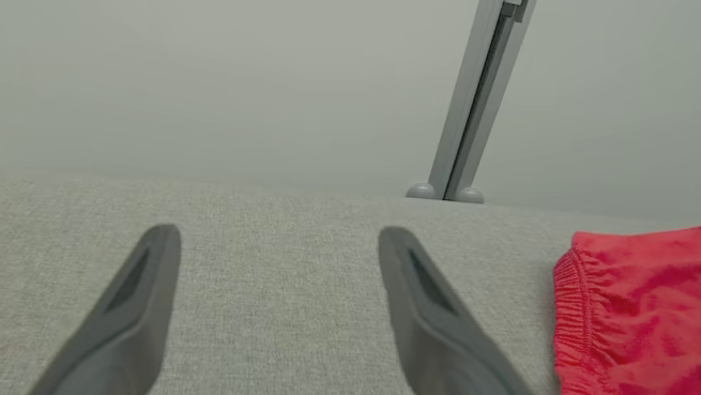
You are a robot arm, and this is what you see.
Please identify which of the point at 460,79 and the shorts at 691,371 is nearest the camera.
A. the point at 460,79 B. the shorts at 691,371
B
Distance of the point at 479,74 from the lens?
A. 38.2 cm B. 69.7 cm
B
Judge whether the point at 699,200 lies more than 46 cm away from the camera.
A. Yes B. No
A
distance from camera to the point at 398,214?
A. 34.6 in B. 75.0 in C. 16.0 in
C
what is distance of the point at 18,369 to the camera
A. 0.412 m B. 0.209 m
B
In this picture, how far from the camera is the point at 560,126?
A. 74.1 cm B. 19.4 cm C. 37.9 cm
A
